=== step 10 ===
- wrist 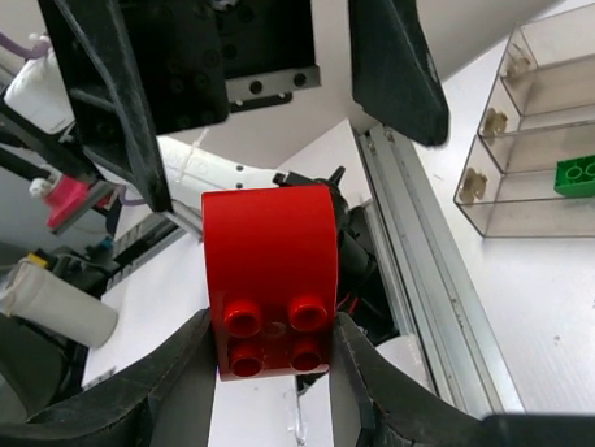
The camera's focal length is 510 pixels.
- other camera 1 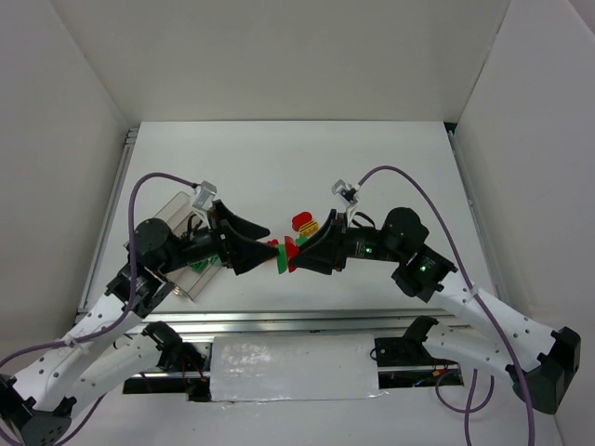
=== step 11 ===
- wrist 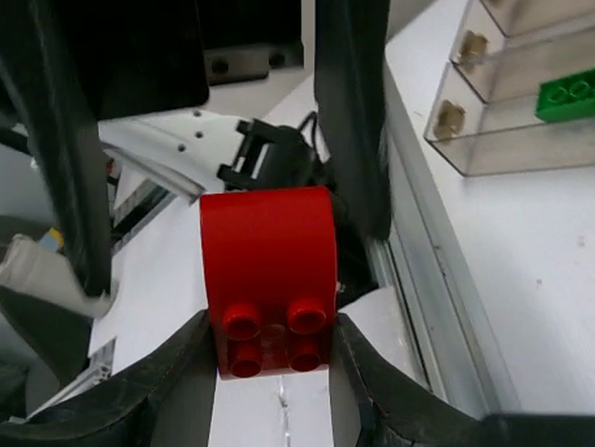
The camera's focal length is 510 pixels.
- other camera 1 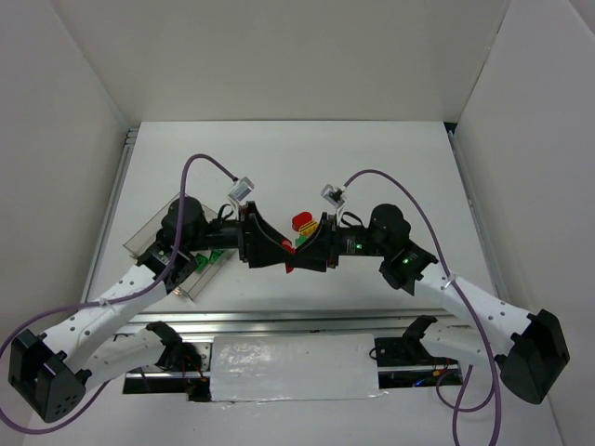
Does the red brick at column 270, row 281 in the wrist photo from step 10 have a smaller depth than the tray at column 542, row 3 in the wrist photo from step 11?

yes

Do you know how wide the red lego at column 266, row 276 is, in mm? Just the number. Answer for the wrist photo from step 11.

32

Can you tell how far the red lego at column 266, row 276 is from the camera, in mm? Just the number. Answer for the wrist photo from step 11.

121

